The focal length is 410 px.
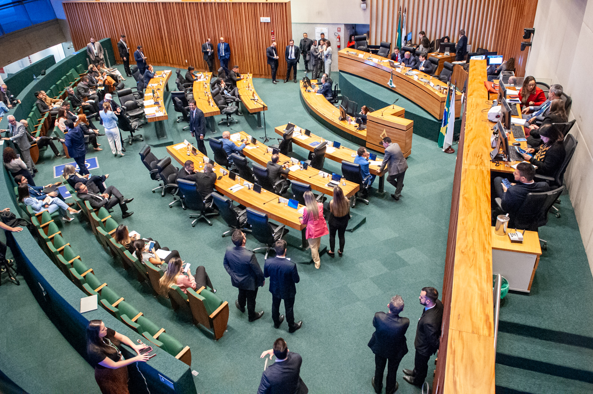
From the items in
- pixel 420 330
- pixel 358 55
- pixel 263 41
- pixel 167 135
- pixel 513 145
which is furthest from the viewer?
pixel 263 41

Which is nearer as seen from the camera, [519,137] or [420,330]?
[420,330]

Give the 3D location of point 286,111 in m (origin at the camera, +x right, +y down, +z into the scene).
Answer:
(-0.32, -2.65, 12.79)

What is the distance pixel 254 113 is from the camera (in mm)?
12164

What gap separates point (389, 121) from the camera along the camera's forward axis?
940 cm

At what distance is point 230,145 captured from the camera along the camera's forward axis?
883cm

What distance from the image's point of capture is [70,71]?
14477mm

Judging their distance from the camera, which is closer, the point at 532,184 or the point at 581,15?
the point at 532,184

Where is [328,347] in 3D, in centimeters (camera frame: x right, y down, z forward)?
(39, 185, 504)

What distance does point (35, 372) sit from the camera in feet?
15.4

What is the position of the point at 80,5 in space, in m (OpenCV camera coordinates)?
(-9.12, -8.10, 17.34)

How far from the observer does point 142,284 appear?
6.02m

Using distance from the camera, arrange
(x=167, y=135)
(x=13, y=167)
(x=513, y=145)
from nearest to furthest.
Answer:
(x=513, y=145) → (x=13, y=167) → (x=167, y=135)

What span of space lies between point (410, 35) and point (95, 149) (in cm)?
1105

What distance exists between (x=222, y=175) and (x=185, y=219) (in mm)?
1088

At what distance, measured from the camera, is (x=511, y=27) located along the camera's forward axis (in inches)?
485

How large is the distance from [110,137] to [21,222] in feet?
14.6

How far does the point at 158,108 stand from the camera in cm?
1058

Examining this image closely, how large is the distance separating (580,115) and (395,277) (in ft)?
11.7

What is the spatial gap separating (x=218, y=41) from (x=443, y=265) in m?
13.3

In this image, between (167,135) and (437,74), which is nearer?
(167,135)

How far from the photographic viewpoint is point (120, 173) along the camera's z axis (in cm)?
948

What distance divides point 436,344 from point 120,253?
4.35 meters
